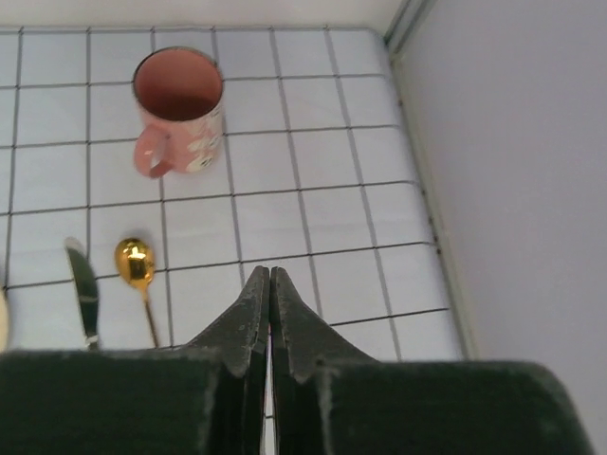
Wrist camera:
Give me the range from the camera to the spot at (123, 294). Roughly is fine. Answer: 42 centimetres
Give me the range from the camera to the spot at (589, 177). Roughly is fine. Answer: 37 centimetres
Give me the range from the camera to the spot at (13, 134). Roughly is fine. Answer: 45 centimetres
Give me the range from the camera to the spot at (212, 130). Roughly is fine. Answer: 42 centimetres
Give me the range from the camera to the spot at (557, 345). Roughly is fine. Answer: 41 centimetres
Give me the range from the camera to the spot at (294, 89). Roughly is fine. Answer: 55 centimetres
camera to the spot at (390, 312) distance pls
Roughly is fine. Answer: 48 centimetres
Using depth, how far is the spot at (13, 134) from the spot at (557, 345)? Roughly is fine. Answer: 63 centimetres
